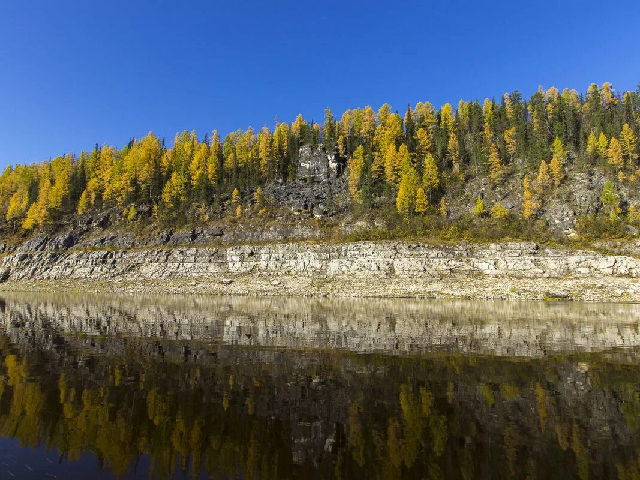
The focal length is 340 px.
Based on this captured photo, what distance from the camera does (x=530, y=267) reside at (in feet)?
178

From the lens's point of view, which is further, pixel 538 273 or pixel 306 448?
pixel 538 273

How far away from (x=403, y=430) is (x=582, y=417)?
5.28m

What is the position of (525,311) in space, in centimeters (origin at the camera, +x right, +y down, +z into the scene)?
(2075, 723, 3466)

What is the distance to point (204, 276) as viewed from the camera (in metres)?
65.9

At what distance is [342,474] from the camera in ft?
22.3

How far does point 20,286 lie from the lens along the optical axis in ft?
225

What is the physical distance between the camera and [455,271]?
56.5 metres

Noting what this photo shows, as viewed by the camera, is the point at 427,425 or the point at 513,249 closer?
the point at 427,425

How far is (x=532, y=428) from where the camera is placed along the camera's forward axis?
8.87 m

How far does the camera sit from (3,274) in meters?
72.5

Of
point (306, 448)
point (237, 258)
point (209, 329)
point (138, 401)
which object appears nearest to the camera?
point (306, 448)

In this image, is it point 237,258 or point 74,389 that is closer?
point 74,389

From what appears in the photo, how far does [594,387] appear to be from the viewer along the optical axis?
39.5 ft

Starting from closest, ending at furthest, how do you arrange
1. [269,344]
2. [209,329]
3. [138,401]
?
[138,401]
[269,344]
[209,329]

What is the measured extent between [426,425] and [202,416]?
600 cm

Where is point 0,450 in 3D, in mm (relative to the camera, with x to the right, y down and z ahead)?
(-7137, 4718, 7327)

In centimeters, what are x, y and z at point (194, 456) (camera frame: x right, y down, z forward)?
(-276, 475, 731)

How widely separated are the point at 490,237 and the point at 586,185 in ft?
90.4

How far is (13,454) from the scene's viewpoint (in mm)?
7201

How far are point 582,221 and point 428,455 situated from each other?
72455 mm

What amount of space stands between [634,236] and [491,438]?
220 feet

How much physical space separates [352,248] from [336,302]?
2072 cm
